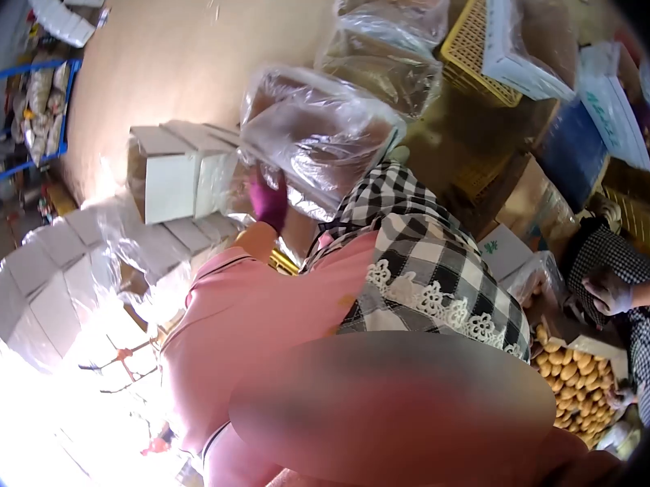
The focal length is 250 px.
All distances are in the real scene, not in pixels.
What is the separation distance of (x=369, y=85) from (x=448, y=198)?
0.560 meters

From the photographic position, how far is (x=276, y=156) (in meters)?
0.635

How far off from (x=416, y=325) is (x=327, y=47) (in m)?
0.954

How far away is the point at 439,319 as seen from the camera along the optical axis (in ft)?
0.556

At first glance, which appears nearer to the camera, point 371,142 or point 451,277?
point 451,277

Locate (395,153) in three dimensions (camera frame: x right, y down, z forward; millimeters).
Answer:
(334, -415, 1086)

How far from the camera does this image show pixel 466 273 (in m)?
0.200

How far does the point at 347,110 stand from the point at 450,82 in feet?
2.485

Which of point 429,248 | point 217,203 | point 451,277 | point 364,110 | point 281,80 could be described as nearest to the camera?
point 451,277

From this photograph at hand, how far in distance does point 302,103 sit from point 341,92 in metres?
0.109

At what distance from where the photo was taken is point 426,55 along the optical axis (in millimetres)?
674

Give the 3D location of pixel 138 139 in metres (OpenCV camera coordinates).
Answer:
(-0.675, -0.386, 0.669)

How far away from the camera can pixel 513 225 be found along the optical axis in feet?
2.301

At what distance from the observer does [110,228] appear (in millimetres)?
562

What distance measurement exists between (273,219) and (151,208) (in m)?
0.498

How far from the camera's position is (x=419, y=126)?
1.061 meters

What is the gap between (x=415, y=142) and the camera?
1.114 metres

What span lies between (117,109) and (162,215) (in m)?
1.271

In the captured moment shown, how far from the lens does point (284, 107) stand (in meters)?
0.593

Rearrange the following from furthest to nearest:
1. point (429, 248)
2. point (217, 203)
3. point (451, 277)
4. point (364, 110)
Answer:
point (217, 203)
point (364, 110)
point (429, 248)
point (451, 277)

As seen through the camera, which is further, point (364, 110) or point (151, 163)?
point (151, 163)

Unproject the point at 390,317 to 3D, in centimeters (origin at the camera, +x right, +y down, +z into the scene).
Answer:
(4.6, 5.1, 16.5)
